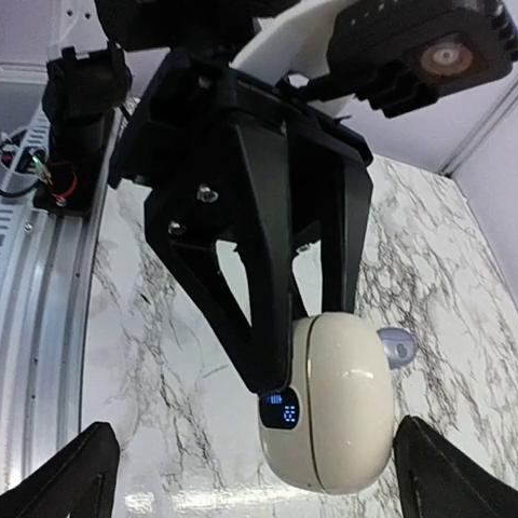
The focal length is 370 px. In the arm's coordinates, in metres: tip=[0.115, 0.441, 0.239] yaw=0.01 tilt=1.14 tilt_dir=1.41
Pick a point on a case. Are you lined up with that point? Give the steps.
Case: at (344, 405)
Going straight down, the gripper lands at: (158, 476)
Gap right in the image ≈ 0.017 m
Gap up in the image ≈ 0.008 m
Image right, in the arm's axes = (cos(yaw), sin(yaw)) = (cos(0.01), sin(0.01)) = (1.000, 0.010)
Image up, in the arm's axes = (-sin(yaw), cos(yaw)) = (-0.010, 1.000)
Move = gap right × image right + gap up × image up = 0.017 × (1.000, 0.010) + 0.008 × (-0.010, 1.000) = (0.017, 0.008) m
Target = tip + move = (0.115, 0.441) + (0.017, 0.008) = (0.132, 0.449) m
Distance to move = √(0.017² + 0.008²) = 0.019 m
Lined up (within 0.02 m)? 0.019 < 0.02, so yes
